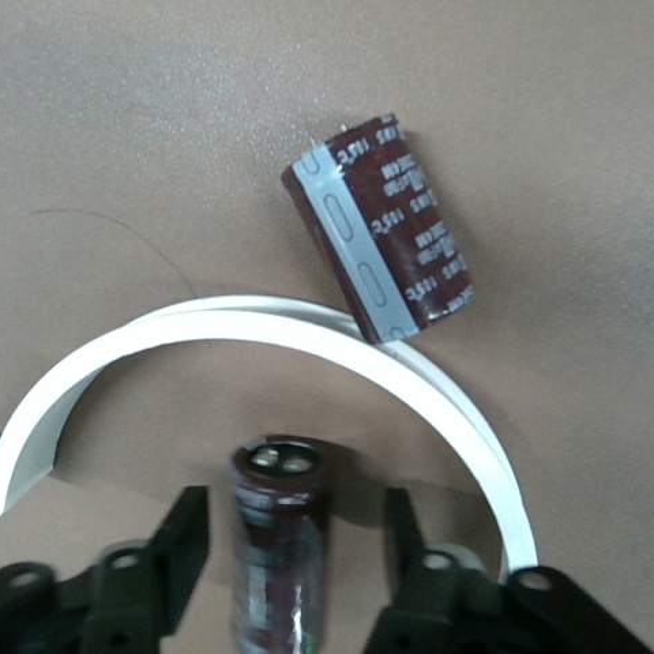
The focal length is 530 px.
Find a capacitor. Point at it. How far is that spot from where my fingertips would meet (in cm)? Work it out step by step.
Where the fingertips would meet: pixel (294, 532), depth: about 16.4 cm
Capacitor: pixel (282, 473), depth: about 14.5 cm
Forward = object depth - fingertip depth = 14.5 - 16.4 = -1.9 cm
Right of the fingertips: about -0.2 cm
Down from the fingertips: about -2.4 cm
Straight-line distance = sqrt(forward^2 + right^2 + down^2) = sqrt((-1.9)^2 + (-0.2)^2 + (-2.4)^2) = 3.1 cm
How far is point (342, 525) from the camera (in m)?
0.168
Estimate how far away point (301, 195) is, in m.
0.118
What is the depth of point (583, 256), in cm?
13.6
